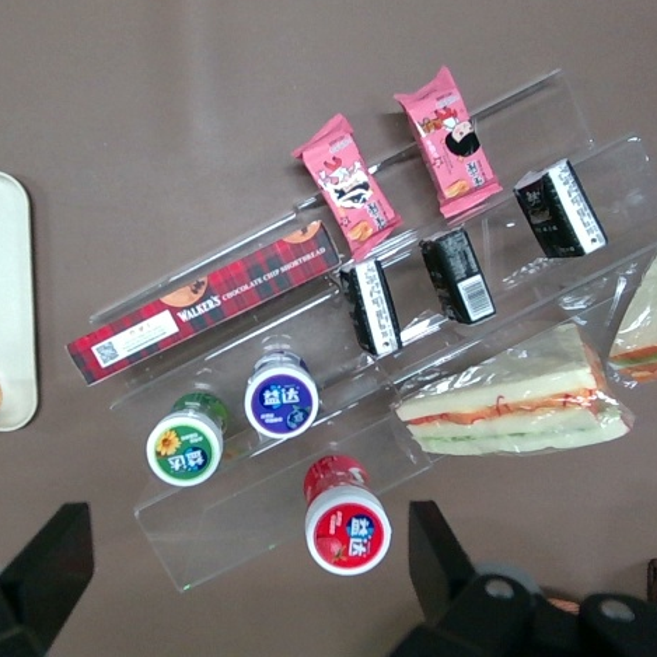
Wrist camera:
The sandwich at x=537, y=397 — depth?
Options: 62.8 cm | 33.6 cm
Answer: 33.6 cm
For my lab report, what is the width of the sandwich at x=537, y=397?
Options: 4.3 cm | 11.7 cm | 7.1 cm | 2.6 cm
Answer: 7.1 cm
